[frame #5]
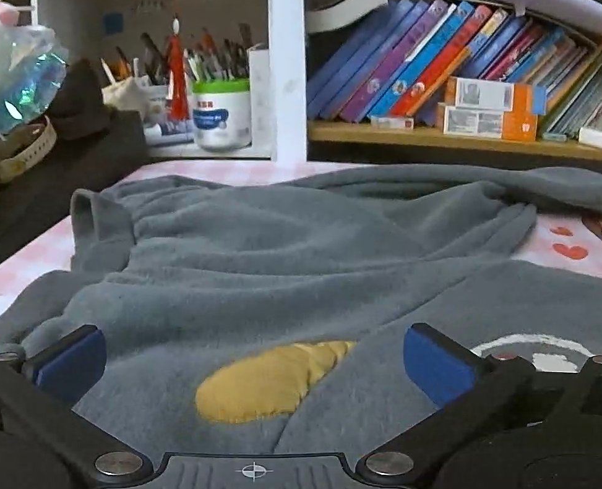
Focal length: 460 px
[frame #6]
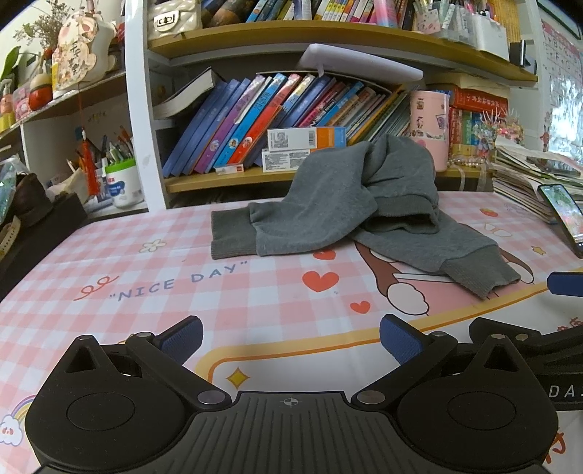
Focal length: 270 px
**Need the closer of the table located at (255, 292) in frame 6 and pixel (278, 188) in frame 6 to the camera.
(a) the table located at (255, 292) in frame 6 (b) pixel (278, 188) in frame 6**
(a) the table located at (255, 292) in frame 6

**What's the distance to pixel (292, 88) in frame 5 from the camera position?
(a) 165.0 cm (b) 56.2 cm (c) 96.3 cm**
(b) 56.2 cm

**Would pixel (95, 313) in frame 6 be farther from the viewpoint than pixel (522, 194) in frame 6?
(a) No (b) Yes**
(a) No

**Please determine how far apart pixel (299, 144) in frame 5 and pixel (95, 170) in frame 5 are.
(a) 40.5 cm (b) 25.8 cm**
(b) 25.8 cm

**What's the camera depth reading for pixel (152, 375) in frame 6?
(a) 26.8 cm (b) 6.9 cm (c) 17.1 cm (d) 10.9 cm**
(b) 6.9 cm

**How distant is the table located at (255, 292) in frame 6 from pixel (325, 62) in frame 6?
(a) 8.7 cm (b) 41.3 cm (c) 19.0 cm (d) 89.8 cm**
(b) 41.3 cm

